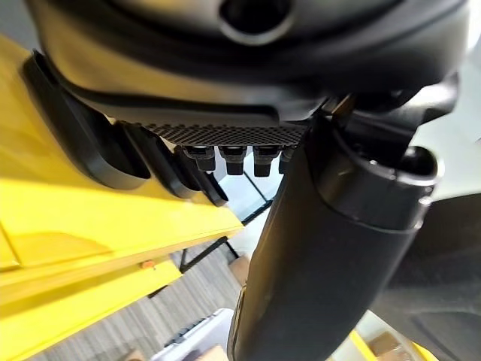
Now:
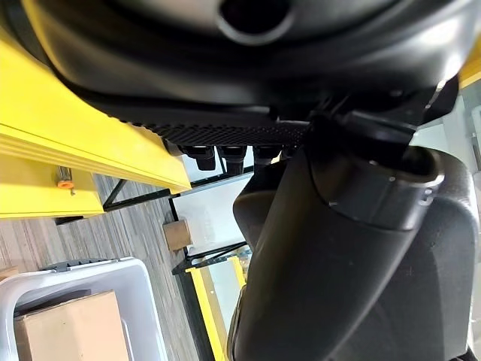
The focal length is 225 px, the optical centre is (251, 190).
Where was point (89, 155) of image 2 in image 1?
[170, 241]
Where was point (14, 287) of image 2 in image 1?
out of view
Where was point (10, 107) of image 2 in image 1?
[117, 235]
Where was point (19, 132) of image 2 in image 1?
[130, 251]
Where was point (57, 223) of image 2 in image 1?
[149, 297]
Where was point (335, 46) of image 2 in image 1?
on the gripper
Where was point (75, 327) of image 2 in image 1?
out of view
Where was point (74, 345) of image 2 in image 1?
out of view
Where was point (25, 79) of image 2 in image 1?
[115, 209]
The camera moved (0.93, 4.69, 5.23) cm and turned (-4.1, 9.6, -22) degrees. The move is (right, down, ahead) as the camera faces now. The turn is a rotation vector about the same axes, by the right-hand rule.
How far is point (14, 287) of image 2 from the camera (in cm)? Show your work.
In image 1: out of view, so can't triangulate
Depth ≈ 30.2 cm
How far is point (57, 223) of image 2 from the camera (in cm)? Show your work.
In image 1: (149, 297)
Lens distortion: small
Without the rotation = (149, 297) rotated by (4.1, -9.6, 22) degrees = (70, 232)
Shift in x = 70 − 57 = 13 px
Pixels from centre = 70 − 251 = -181 px
Depth = (focal length × move right − pixels from centre × move ahead) ÷ shift = (225 × 0.93 − (-181) × 5.23) ÷ 13 = (209.25 − (-946.63)) ÷ 13 = 1155.88 ÷ 13 = 88.9 cm
